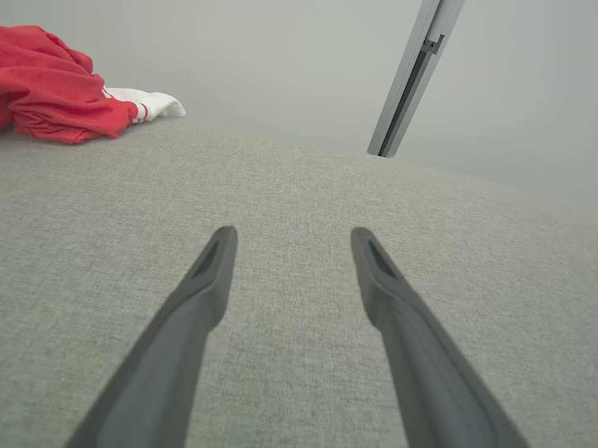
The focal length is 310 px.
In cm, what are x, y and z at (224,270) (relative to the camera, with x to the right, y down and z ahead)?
(-2.1, 1.3, 8.9)

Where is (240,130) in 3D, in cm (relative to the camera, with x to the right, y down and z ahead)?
(-7.2, -11.5, 37.5)

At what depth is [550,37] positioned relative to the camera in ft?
1.764

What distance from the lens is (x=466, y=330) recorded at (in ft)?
0.623

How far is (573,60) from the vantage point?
0.559m

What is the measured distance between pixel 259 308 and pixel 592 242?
14.36 inches

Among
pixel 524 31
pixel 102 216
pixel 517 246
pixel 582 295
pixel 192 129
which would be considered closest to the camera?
pixel 102 216

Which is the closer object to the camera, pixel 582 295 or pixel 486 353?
pixel 486 353

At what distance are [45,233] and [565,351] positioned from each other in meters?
0.340

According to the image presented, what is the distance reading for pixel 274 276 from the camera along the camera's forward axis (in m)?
0.194

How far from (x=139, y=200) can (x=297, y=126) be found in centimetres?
49.1

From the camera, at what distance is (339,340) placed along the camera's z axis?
6.70 inches

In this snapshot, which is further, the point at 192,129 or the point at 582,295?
the point at 192,129

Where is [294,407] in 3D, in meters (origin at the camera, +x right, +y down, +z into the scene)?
(-0.002, 0.085, 0.143)

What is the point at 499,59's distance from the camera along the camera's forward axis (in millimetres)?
567

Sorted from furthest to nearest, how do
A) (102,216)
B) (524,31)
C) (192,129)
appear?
(524,31), (192,129), (102,216)

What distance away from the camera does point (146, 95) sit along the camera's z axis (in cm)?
36.7

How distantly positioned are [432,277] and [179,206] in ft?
0.629

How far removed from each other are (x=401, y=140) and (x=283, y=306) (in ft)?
1.992

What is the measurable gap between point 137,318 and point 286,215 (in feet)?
0.408

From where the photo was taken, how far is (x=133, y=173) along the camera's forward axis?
25.4cm

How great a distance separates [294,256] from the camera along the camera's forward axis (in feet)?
0.691

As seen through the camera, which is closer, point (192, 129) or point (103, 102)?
point (103, 102)
